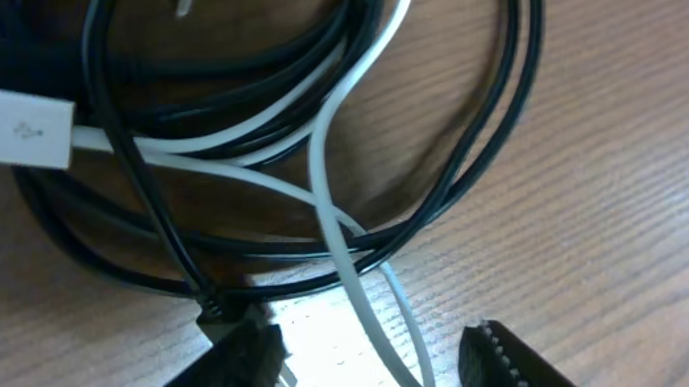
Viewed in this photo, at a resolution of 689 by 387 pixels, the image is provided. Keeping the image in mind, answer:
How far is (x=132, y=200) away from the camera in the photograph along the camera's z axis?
11.4 centimetres

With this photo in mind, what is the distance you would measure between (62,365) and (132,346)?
0.02 meters

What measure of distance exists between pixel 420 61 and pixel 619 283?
12.0 cm

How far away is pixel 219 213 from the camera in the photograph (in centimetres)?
12.0

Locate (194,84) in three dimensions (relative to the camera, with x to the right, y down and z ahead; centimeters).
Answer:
(-3.9, -2.8, 11.4)

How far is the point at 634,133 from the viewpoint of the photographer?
0.508 feet

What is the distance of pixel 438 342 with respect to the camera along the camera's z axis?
0.472 feet

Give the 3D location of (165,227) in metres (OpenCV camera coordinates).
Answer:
(-0.040, 0.008, 0.099)

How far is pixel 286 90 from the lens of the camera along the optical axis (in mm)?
118

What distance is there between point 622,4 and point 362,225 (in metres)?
0.12

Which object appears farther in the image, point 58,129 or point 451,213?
point 451,213

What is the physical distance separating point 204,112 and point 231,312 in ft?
0.17

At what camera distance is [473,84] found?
0.14 meters

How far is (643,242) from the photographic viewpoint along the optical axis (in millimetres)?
163

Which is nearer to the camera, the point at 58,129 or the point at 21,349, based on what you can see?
the point at 58,129

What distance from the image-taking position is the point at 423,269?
0.14 meters

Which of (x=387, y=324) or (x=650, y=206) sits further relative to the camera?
(x=650, y=206)

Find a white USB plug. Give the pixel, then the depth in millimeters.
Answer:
[27, 128], 85 millimeters

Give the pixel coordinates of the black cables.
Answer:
(506, 124)

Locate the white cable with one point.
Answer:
(319, 182)
